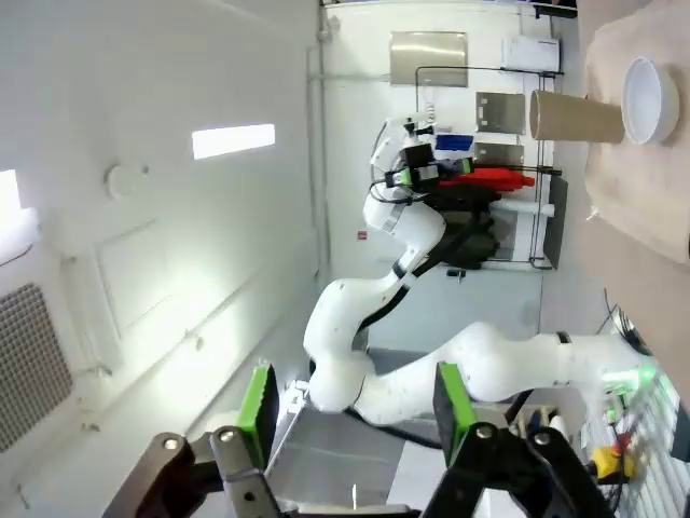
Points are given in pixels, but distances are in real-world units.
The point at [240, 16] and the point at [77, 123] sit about 1.6 m from each other.
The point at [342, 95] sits 4.0 m from the camera.
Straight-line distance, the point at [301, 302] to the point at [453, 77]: 2.9 m.
